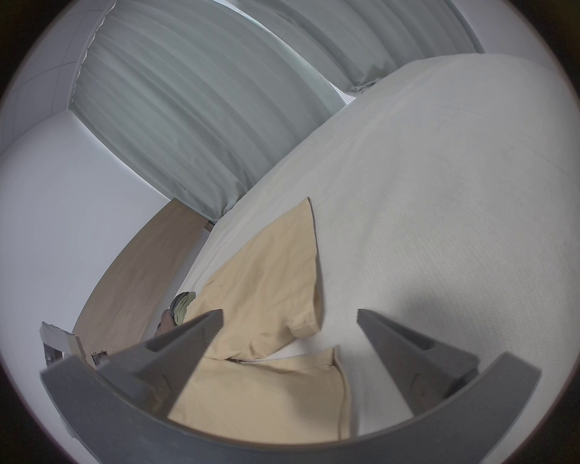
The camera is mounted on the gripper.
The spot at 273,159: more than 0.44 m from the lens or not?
yes
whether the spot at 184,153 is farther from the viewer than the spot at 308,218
yes
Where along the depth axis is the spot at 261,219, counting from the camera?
The spot at 261,219 sits about 0.437 m away.
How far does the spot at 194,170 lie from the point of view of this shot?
About 1.094 m from the camera.
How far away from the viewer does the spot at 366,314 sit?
About 0.083 m from the camera.
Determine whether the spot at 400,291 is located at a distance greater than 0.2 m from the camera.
no
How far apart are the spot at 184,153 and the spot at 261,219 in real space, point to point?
Close to 1.084 m.
